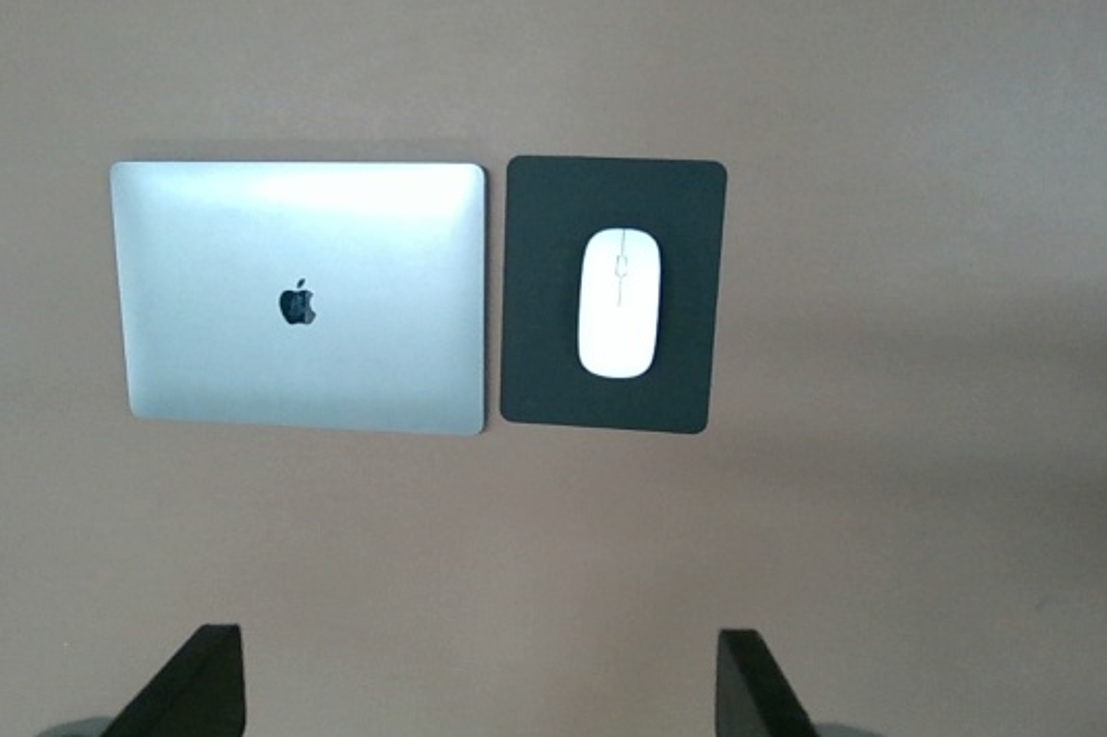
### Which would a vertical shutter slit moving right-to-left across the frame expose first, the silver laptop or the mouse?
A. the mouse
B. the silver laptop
A

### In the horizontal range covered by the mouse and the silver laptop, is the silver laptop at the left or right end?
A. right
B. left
B

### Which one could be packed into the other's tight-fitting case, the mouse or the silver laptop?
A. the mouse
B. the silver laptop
A

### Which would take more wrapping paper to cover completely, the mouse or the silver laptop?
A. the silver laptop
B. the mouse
A

